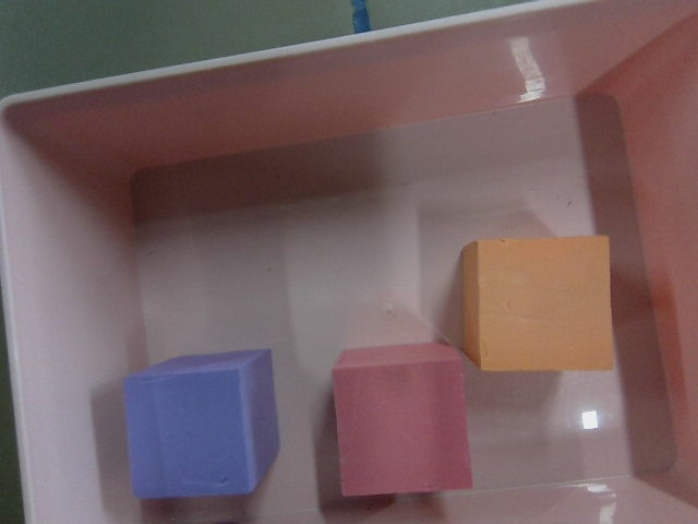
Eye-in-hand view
Operator: Measure how far pixel (520, 167) and the red block at (401, 416) are from each other. (in cm) A rough figure will do. Format: JSON
Robot: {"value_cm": 16}
Operator: Measure how far pixel (269, 330) and pixel (72, 306) are from each other. (in cm) A rough figure will do. Format: JSON
Robot: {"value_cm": 11}
Operator: Measure how far pixel (260, 134) and pixel (440, 190) are from each other. (in cm) A rough figure will do. Format: JSON
Robot: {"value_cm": 11}
